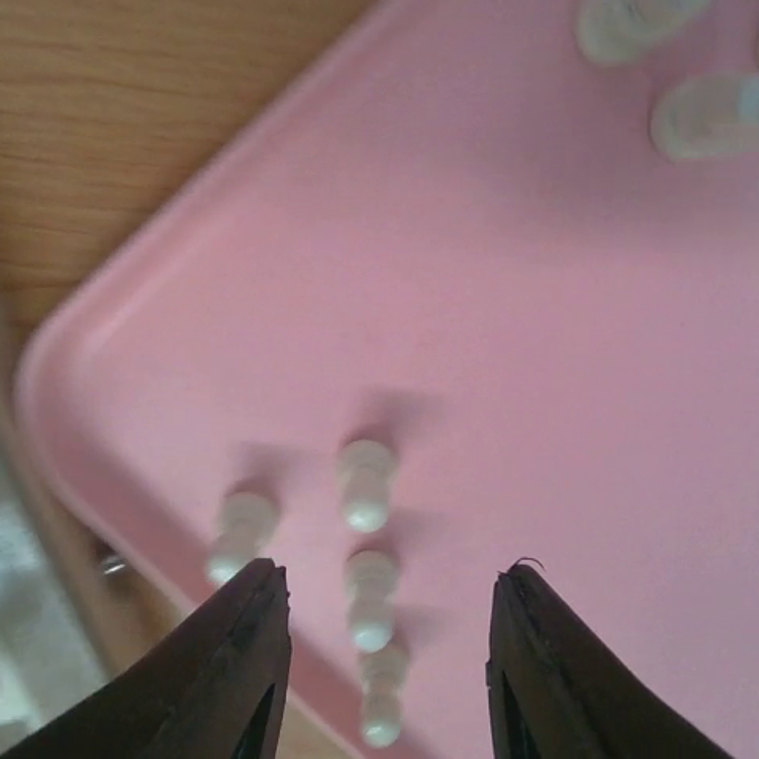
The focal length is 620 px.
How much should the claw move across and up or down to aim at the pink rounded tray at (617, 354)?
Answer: right 5.7 cm, then up 0.8 cm
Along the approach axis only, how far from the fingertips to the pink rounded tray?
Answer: around 7.7 cm
